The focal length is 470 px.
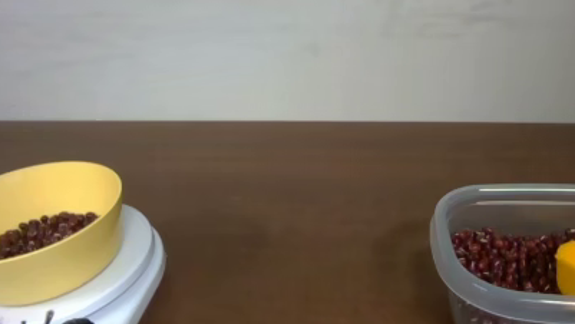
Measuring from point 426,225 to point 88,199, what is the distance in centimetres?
28.0

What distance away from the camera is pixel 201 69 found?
626 millimetres

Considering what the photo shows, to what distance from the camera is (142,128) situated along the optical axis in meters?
0.651

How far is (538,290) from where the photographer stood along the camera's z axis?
0.905ft

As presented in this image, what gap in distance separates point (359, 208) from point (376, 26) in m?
0.245

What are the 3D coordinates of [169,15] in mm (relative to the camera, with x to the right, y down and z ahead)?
(-145, -183, 599)

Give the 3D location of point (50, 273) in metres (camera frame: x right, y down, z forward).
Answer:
(-0.141, 0.067, 0.289)

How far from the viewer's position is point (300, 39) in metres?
0.586

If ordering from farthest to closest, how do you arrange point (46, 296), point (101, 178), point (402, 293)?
point (101, 178)
point (402, 293)
point (46, 296)

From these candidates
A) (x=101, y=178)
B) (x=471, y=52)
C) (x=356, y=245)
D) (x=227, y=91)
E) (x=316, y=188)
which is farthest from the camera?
(x=227, y=91)

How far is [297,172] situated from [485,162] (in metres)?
0.207

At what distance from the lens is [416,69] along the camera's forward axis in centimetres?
57.8

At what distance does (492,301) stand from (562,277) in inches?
2.65

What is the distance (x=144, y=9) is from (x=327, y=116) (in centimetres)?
26.7

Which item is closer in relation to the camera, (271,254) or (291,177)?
(271,254)

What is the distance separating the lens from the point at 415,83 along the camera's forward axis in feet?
1.922

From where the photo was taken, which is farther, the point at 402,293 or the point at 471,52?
the point at 471,52

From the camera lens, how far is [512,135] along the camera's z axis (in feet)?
1.818

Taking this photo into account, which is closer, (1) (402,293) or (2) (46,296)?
(2) (46,296)

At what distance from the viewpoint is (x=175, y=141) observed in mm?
605

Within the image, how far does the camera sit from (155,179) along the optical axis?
1.703ft

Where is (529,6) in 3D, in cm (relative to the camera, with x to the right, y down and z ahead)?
(28.1, -18.0, 52.1)

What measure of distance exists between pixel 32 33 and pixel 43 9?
3.9cm
